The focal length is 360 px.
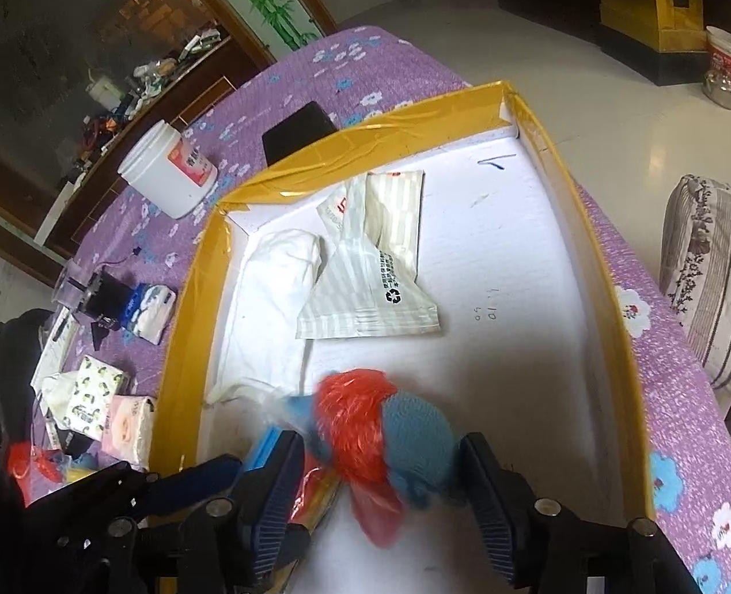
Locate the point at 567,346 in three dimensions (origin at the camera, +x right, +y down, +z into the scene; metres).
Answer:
(0.084, 0.018, 0.129)

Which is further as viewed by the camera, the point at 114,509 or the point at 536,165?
the point at 536,165

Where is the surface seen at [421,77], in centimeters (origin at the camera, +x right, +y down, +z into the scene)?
(5.3, -22.1, 30.2)

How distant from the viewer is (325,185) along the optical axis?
0.813ft

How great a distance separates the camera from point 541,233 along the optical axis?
160 mm

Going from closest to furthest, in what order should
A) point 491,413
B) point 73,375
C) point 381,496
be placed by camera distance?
1. point 381,496
2. point 491,413
3. point 73,375

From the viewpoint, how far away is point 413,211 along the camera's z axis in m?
0.193

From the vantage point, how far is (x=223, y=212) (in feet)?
0.874

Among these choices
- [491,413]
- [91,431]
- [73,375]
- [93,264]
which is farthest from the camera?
[93,264]

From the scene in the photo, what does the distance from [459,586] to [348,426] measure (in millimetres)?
82

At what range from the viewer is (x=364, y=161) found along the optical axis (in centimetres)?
23.0

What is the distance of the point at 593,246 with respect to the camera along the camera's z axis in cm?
10.5

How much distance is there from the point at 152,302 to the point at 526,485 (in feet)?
1.046

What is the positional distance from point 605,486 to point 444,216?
6.13 inches

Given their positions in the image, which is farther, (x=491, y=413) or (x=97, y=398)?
(x=97, y=398)

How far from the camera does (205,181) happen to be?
38.7 centimetres

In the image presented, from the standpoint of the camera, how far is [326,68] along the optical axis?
44.7cm

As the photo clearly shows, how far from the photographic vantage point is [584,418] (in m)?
0.112

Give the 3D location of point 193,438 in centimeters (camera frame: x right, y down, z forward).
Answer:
(-11.2, 8.6, 19.5)

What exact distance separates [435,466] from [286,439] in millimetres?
49

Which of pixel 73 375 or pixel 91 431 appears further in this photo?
pixel 73 375

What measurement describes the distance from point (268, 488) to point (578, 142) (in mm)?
1498

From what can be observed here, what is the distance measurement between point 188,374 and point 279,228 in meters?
0.127
